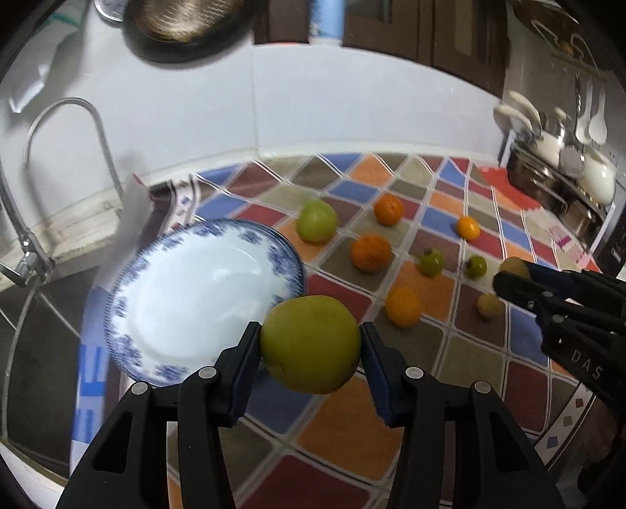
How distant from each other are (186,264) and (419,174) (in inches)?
17.99

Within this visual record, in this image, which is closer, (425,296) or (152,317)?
(152,317)

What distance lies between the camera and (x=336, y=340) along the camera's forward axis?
0.321 feet

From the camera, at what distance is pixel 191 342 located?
183mm

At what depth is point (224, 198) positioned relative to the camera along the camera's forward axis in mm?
363

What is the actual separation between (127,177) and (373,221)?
0.376 m

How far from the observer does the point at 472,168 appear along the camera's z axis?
475 mm

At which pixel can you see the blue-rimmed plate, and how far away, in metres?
[129,345], 0.166 metres

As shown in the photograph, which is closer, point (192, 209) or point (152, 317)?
point (152, 317)

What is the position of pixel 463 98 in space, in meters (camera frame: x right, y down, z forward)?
(0.368, -0.401, 0.382)

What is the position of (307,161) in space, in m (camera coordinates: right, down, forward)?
(-0.004, -0.182, 0.388)

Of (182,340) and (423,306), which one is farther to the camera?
(423,306)

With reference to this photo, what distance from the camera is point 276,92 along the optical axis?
0.315 m

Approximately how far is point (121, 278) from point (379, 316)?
0.941 ft

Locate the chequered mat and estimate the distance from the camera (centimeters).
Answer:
(348,427), 14.1 centimeters

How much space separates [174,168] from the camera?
1.134 ft

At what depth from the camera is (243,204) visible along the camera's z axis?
34.7 cm

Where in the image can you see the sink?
[35, 321]

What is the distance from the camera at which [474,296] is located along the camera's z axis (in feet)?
0.733

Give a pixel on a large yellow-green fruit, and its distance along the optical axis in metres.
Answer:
(310, 345), 0.095 metres

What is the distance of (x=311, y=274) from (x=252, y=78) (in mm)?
320
